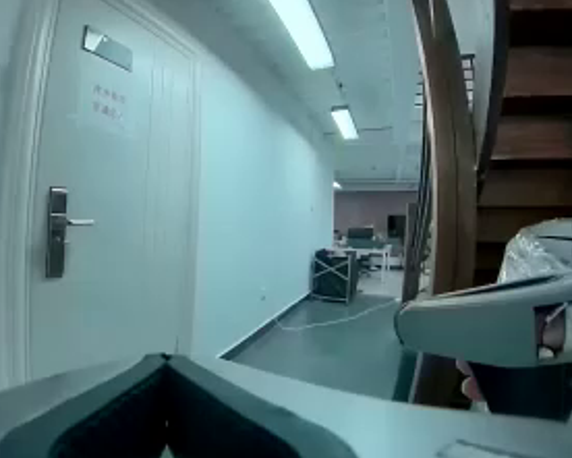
* **range to point (146, 83):** 1.25 m.
* **range to point (394, 266):** 5.20 m.
* **range to point (92, 46):** 0.93 m.
* **range to point (353, 141):** 4.76 m.
* **range to point (79, 229):** 0.96 m.
* **range to point (185, 104):** 1.54 m.
* **point (235, 255) distance from lens:** 2.17 m.
